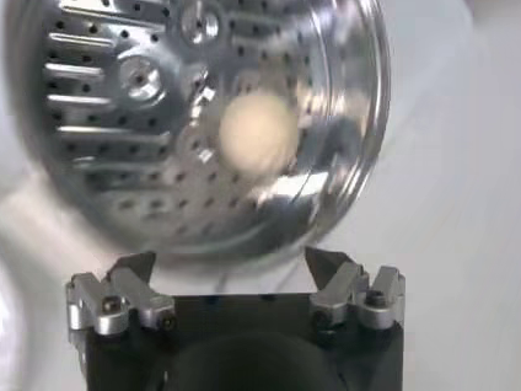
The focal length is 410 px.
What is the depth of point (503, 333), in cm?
74.3
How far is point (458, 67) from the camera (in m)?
0.683
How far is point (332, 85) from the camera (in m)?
0.373
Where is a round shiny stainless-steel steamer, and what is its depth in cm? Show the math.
Pixel: (157, 27)
Edge pixels: (12, 100), (387, 100)
Apparent size = 387 - 12 = 375 px
Physical size: about 28.8 cm
Distance from the camera = focal length * physical size / apparent size = 410 * 28.8 / 375 = 31.5 cm
